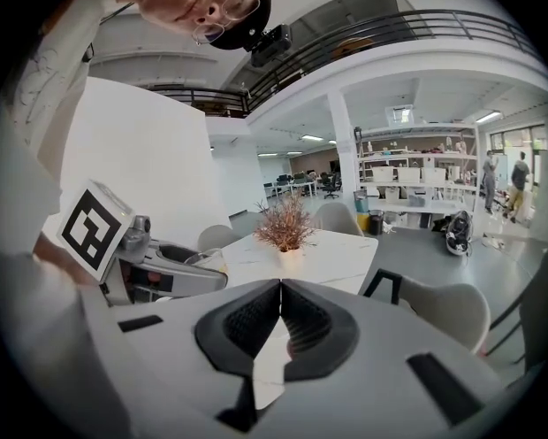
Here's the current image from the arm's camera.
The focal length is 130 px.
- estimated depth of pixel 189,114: 115.2 centimetres
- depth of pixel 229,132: 306.3 centimetres
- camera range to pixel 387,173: 156.4 centimetres
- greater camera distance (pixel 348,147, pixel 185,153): pixel 348,147
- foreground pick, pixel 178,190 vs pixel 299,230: pixel 299,230
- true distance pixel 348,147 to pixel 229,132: 295.3 centimetres
